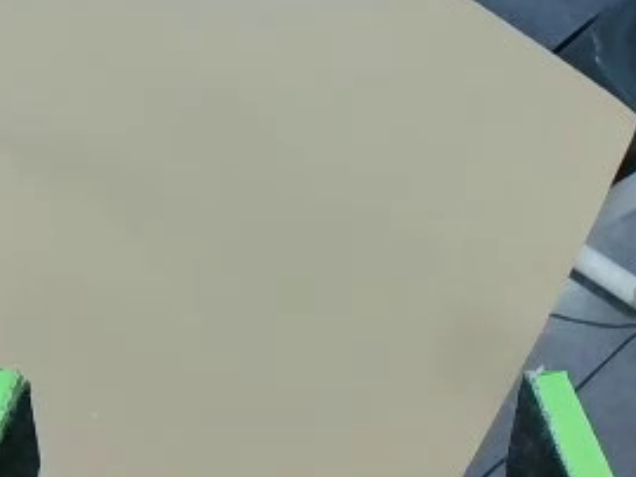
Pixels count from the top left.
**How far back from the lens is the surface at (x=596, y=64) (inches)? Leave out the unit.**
53.5

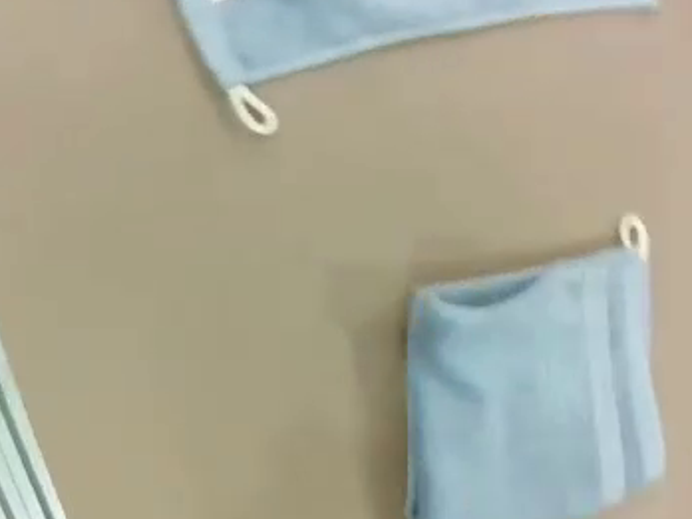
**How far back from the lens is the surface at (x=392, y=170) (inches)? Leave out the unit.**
17.1

